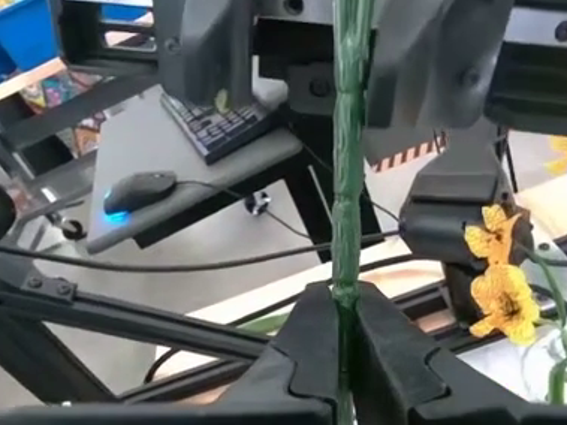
Depth-wise, the surface at x=460, y=289 or the surface at x=35, y=50: which comes first? Answer: The surface at x=460, y=289 is closest.
Which is the far one, the surface at x=298, y=316 or the surface at x=17, y=326? Answer: I think the surface at x=17, y=326.
Can you tell how far the surface at x=428, y=171 is from the camera? (in inches) Answer: About 15.0 inches from the camera.
